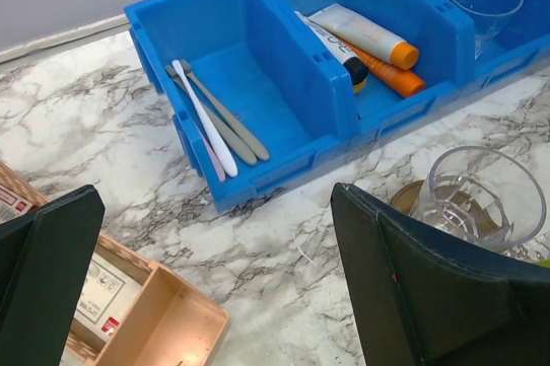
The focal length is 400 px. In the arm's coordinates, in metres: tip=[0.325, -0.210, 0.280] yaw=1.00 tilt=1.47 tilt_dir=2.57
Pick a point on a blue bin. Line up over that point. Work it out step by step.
Blue bin: pixel (302, 73)
Where the gripper would land: (240, 323)
Gap right in the picture ≈ 0.072 m
Gap up in the picture ≈ 0.225 m
Picture right, in the arm's axes = (cos(yaw), sin(yaw)) = (cos(1.00), sin(1.00)) = (0.540, 0.841)
Picture up, in the arm's axes = (-sin(yaw), cos(yaw)) = (-0.841, 0.540)
Move = gap right × picture right + gap up × picture up = 0.072 × (0.540, 0.841) + 0.225 × (-0.841, 0.540) = (-0.150, 0.182) m
New position = tip + move = (0.325, -0.210) + (-0.150, 0.182) = (0.175, -0.028) m
Distance to move = √((-0.150)² + 0.182²) = 0.236 m
Already lined up (within 0.02 m)? 0.236 ≥ 0.02, so no
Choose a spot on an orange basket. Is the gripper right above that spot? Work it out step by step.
Orange basket: pixel (150, 331)
Where the gripper would land: (240, 323)
Gap right in the picture ≈ -0.082 m
Gap up in the picture ≈ -0.007 m
Picture right, in the arm's axes = (cos(yaw), sin(yaw)) = (cos(1.00), sin(1.00)) = (0.540, 0.841)
Picture up, in the arm's axes = (-sin(yaw), cos(yaw)) = (-0.841, 0.540)
Move = gap right × picture right + gap up × picture up = -0.082 × (0.540, 0.841) + (-0.007) × (-0.841, 0.540) = (-0.038, -0.073) m
New position = tip + move = (0.325, -0.210) + (-0.038, -0.073) = (0.287, -0.283) m
Distance to move = √((-0.038)² + (-0.073)²) = 0.082 m
Lined up (within 0.02 m)? 0.082 ≥ 0.02, so no
